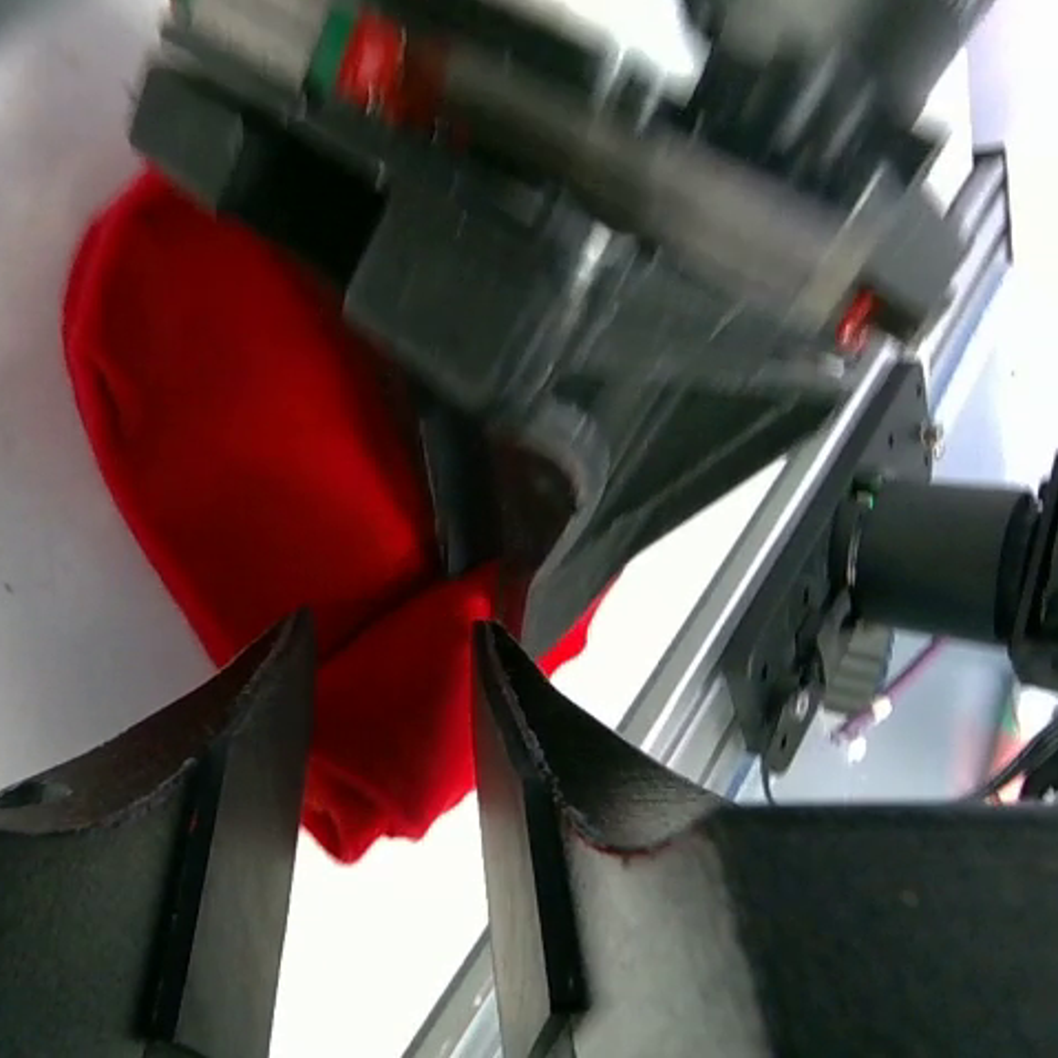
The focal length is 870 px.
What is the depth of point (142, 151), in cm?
9.5
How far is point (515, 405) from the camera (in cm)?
6.9
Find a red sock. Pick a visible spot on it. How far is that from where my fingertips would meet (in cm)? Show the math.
Where the fingertips would meet: pixel (390, 636), depth ≈ 14.9 cm
Red sock: pixel (255, 456), depth ≈ 15.0 cm
Ahead = object depth - fingertip depth = 15.0 - 14.9 = 0.1 cm
Right of the fingertips ≈ -2.4 cm
Down from the fingertips ≈ -3.1 cm
Total distance = √(ahead² + right² + down²) = √(0.1² + (-2.4)² + (-3.1)²) = 3.9 cm
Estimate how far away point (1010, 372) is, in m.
0.557
